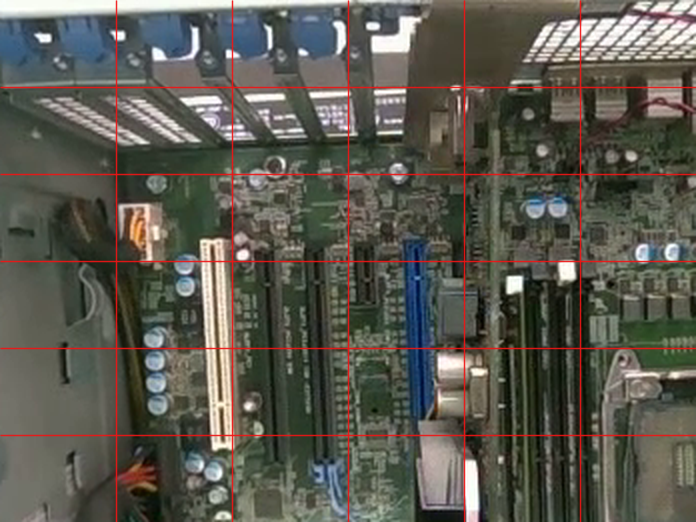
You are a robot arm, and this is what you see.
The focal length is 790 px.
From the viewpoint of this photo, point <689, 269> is 12.8 in away.
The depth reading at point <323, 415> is 13.0 in.
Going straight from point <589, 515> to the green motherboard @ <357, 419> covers 4.3 in.
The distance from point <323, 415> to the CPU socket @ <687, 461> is 6.2 in.
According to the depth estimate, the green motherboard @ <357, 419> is 13.0 in from the camera.
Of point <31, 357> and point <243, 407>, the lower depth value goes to point <31, 357>.
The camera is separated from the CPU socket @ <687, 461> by 12.6 in.
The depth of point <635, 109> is 12.1 in.
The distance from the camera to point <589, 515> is 12.7 in.
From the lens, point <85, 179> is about 12.1 in away.
